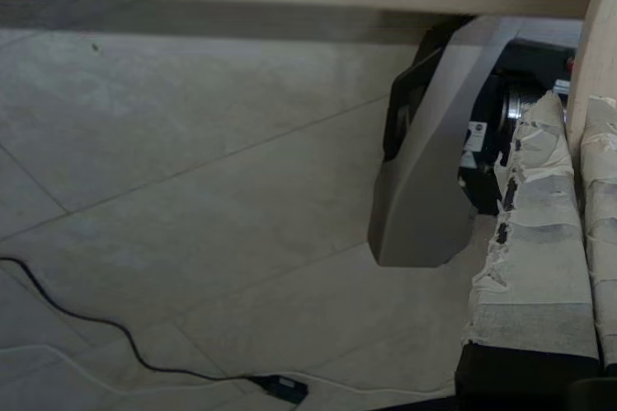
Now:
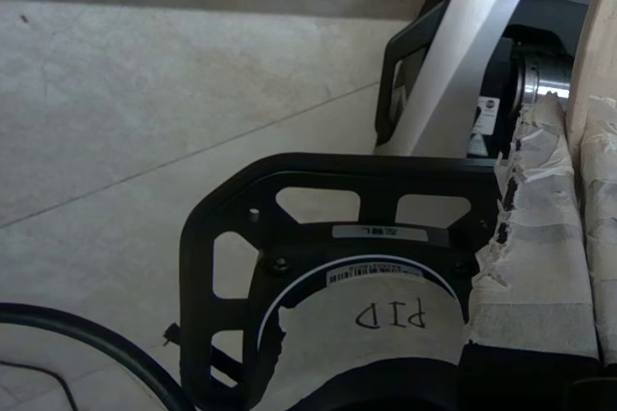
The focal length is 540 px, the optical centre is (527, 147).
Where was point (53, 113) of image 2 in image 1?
[117, 122]
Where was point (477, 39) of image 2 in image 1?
[468, 78]
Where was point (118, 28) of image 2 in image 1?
[168, 54]
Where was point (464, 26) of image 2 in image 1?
[457, 69]
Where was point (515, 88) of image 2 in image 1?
[500, 113]
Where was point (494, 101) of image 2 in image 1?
[482, 125]
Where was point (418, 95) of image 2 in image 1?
[419, 122]
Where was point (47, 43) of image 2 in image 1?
[112, 66]
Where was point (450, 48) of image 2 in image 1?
[445, 86]
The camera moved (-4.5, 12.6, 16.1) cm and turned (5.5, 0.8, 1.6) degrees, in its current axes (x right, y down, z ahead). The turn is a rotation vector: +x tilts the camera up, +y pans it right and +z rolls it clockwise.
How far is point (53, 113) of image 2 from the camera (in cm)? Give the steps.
Match in image 1: (117, 122)
Lens distortion: too large to triangulate
Depth: about 85.5 cm
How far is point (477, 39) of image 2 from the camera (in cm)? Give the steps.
Match in image 1: (468, 78)
Lens distortion: small
Corrected for the turn = (468, 78) rotated by (-5.5, -0.8, -1.6) degrees = (460, 132)
Disparity in y = 132 - 39 = 93 px
Pixels from centre = 132 - 147 = -15 px
Depth = (focal length * move down - pixels from centre * move ahead) / disparity = (540 * 12.6 - (-15) * 16.1) / 93 = (6804 - (-241.5)) / 93 = 7045.5 / 93 = 75.8 cm
